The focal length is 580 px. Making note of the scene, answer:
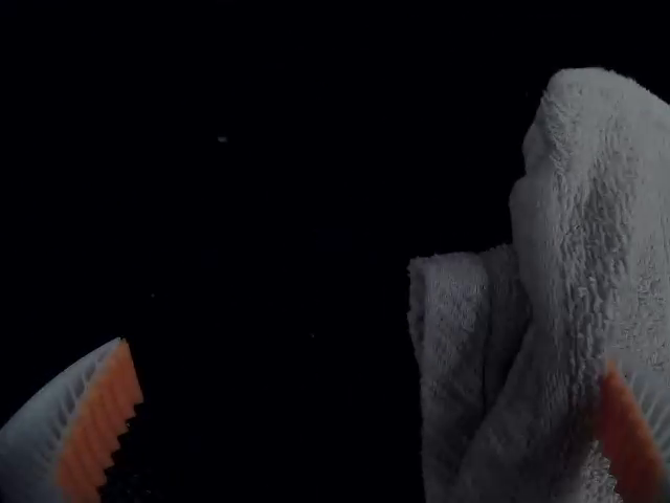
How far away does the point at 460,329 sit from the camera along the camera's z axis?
0.119 metres

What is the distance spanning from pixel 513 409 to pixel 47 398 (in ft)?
0.325

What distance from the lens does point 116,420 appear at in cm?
11.2

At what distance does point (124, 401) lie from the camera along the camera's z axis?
11.6 centimetres

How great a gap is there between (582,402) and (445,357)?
3.4 centimetres

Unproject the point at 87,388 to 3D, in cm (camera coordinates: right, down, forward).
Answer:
(-5.9, 2.7, 10.6)

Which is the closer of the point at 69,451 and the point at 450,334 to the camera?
the point at 69,451

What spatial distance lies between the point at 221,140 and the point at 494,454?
0.355 ft

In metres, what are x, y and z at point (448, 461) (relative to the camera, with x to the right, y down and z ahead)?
(0.018, 0.043, 0.118)

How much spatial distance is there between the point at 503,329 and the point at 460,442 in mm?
26

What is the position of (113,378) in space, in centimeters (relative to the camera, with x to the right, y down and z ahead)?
(-5.5, 2.6, 11.3)

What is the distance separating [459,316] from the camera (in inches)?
4.70

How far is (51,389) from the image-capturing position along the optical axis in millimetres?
102

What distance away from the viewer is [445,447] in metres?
0.118

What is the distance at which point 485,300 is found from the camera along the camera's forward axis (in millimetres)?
120

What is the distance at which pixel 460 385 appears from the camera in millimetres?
119

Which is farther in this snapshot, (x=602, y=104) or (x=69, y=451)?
(x=602, y=104)

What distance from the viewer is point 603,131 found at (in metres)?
0.121

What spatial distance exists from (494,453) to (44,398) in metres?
0.097

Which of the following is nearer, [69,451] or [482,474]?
[69,451]
